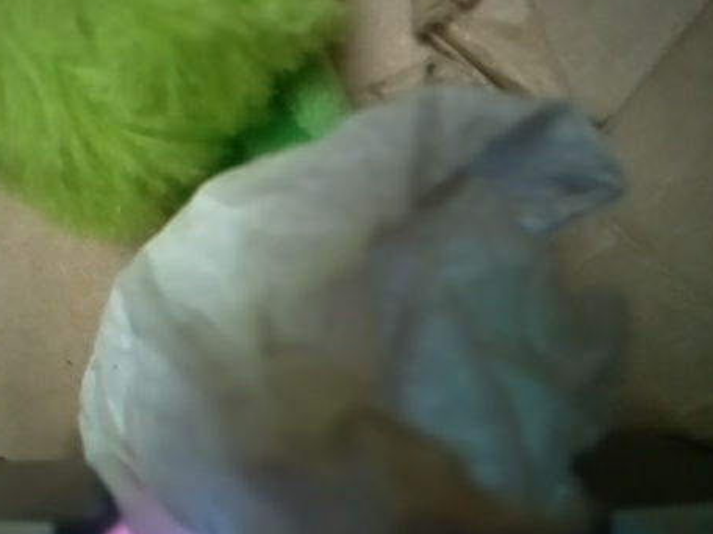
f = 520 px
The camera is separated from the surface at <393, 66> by 7 cm.
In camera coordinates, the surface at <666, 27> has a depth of 6 cm.
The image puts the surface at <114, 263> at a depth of 7 cm.
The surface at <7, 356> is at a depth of 7 cm.
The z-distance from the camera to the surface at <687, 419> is 6 cm.
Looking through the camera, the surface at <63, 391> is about 7 cm away.
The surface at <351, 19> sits 7 cm from the camera.
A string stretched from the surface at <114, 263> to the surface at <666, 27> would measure 8 cm.
